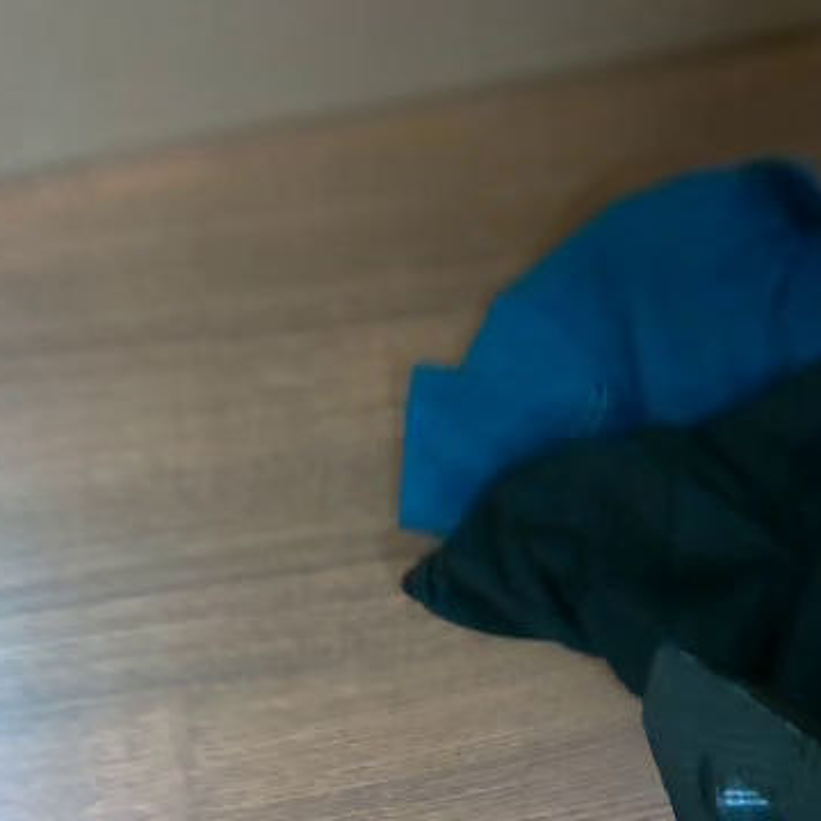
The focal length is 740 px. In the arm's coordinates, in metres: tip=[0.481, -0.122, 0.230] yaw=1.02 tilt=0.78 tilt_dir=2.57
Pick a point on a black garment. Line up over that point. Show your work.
Black garment: pixel (803, 537)
Going straight down, the gripper lands at: (298, 678)
Error right in the image ~ 0.215 m
Error up in the image ~ 0.058 m
Image right, in the arm's axes = (cos(yaw), sin(yaw)) = (cos(1.02), sin(1.02)) = (0.523, 0.852)
Image up, in the arm's axes = (-sin(yaw), cos(yaw)) = (-0.852, 0.523)
Move = error right * image right + error up * image up = 0.215 * (0.523, 0.852) + 0.058 * (-0.852, 0.523) = (0.063, 0.214) m
Goal = tip + move = (0.481, -0.122) + (0.063, 0.214) = (0.544, 0.092) m
Length of the move = sqrt(0.063**2 + 0.214**2) = 0.223 m
Lined up to begin with (within 0.02 m)? 0.223 >= 0.02, so no
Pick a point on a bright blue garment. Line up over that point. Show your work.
Bright blue garment: pixel (737, 274)
Going straight down, the gripper lands at: (298, 678)
Error right in the image ~ 0.207 m
Error up in the image ~ 0.182 m
Image right, in the arm's axes = (cos(yaw), sin(yaw)) = (cos(1.02), sin(1.02)) = (0.523, 0.852)
Image up, in the arm's axes = (-sin(yaw), cos(yaw)) = (-0.852, 0.523)
Move = error right * image right + error up * image up = 0.207 * (0.523, 0.852) + 0.182 * (-0.852, 0.523) = (-0.047, 0.272) m
Goal = tip + move = (0.481, -0.122) + (-0.047, 0.272) = (0.434, 0.150) m
Length of the move = sqrt((-0.047)**2 + 0.272**2) = 0.276 m
Lined up to begin with (within 0.02 m)? 0.276 >= 0.02, so no
